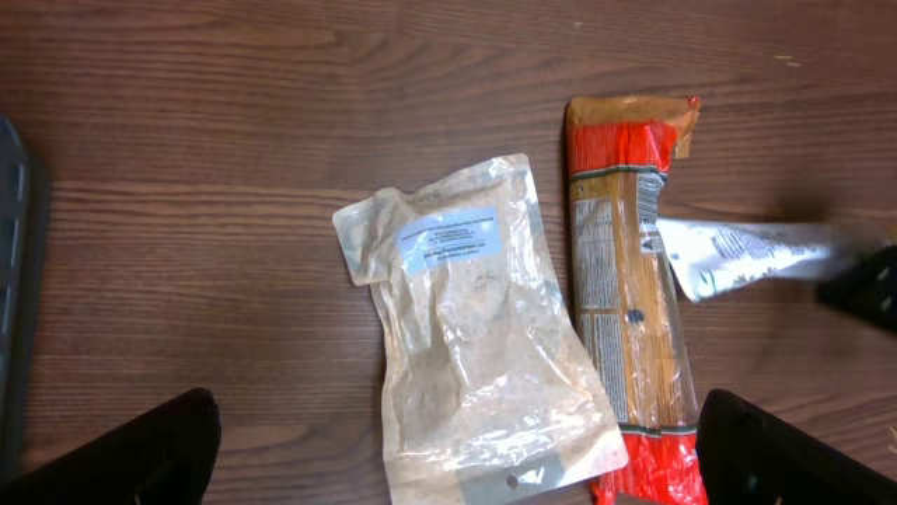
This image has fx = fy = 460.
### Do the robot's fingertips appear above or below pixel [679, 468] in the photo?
above

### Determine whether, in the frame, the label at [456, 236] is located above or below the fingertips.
above

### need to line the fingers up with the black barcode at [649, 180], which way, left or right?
right

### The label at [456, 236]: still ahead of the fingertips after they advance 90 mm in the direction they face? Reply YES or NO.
YES

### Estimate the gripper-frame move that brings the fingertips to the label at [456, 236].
right: 4 mm; down: 53 mm; forward: 211 mm

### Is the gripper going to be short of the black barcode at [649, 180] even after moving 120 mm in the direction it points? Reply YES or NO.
YES

